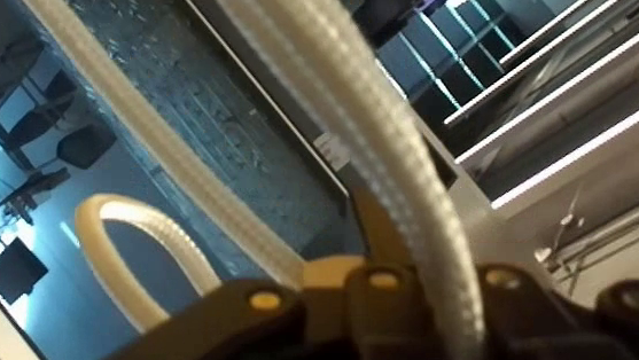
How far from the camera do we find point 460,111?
23.155ft

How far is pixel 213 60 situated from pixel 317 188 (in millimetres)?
858

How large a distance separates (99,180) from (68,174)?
19.1cm

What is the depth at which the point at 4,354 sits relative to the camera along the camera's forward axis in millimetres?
2595

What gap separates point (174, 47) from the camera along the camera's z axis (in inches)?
165.25

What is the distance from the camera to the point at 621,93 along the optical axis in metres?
6.42

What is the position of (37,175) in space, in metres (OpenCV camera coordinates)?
(-1.610, -0.021, 4.683)

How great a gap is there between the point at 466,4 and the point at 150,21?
358.0cm

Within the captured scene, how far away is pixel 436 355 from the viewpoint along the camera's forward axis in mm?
104

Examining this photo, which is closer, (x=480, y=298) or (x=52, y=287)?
(x=480, y=298)

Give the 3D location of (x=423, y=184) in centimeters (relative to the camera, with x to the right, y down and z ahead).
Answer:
(1.3, 0.0, 11.1)

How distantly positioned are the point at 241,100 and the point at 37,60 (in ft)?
4.49

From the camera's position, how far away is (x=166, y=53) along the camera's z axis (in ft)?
13.67

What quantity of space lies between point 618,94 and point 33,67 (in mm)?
4221

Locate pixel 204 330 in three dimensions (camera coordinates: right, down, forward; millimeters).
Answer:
(-15, 20, 113)

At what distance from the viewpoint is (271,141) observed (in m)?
4.35

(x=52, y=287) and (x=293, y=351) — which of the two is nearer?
(x=293, y=351)

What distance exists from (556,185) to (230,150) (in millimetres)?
2264

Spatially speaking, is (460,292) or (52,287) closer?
(460,292)

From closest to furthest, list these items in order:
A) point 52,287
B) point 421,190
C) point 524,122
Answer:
point 421,190 < point 52,287 < point 524,122

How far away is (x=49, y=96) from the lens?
4685mm

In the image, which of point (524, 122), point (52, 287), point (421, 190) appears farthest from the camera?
point (524, 122)

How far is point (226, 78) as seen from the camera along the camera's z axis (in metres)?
4.31
